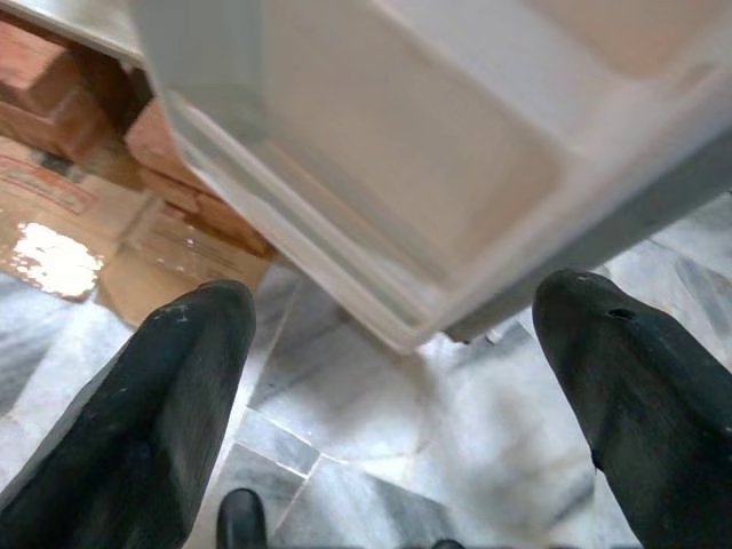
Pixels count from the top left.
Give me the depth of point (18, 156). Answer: 78.4 centimeters.
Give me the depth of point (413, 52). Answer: 25.7 centimeters.
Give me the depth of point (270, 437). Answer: 69.2 centimeters.
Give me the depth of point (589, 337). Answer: 7.9 centimeters.
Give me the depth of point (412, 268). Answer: 45.7 centimeters.
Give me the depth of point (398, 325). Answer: 48.7 centimeters.
